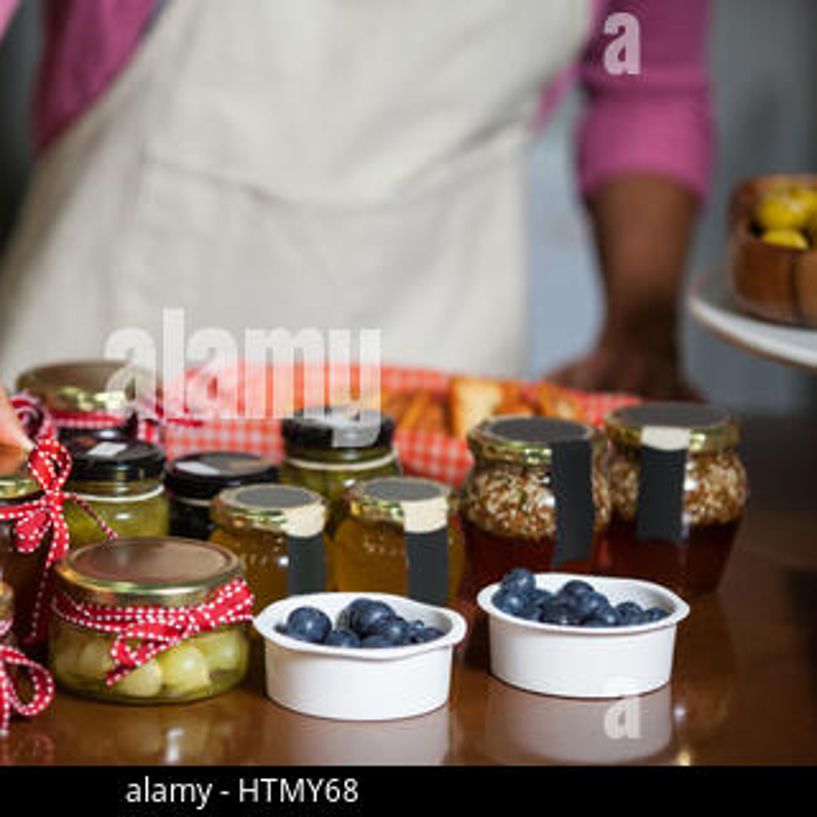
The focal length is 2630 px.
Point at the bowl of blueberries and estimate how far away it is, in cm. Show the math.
Location: (580, 634)
Endpoints: (491, 626), (672, 642)
Apparent size = sqrt((672 - 491)^2 + (642 - 626)^2) = 182 px
Real size ≈ 9.3 cm
Depth = focal length * real size / apparent size = 2630 * 9.3 / 182 = 134.4 cm
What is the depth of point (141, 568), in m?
1.325
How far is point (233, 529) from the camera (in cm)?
139.9
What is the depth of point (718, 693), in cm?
137.1
